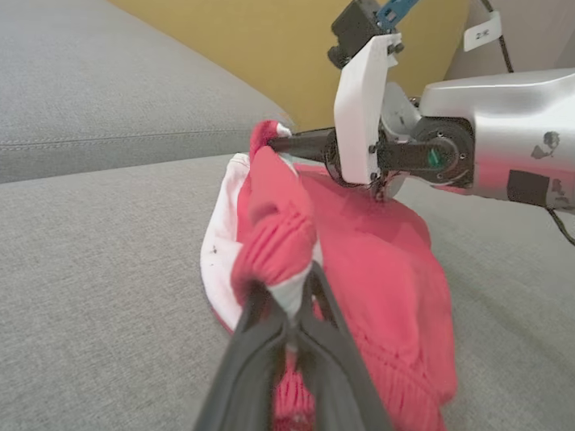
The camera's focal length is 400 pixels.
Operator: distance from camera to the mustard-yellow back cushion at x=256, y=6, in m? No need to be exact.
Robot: 0.82m
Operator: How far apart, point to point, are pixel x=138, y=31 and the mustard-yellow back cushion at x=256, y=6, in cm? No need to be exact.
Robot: 27cm
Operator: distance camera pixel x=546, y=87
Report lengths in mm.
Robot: 205mm
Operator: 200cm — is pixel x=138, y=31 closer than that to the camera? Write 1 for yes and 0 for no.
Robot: 1
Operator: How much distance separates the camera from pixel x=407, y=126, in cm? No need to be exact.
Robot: 27cm
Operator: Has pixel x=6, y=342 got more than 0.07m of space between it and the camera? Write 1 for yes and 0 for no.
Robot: 1
